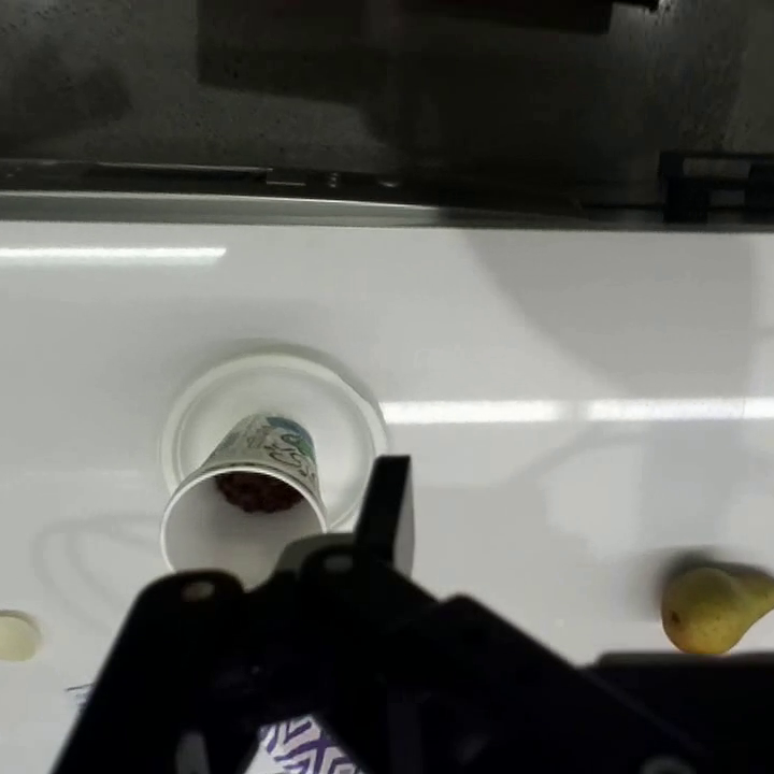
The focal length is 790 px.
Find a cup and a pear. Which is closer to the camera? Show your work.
Cup: at (245, 506), depth ≈ 52.2 cm
Pear: at (718, 600), depth ≈ 57.6 cm
Comparison: 52.2 < 57.6
Closer to the camera: cup
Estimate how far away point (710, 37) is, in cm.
136.4
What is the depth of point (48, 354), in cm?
50.4
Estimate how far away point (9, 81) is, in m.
1.25
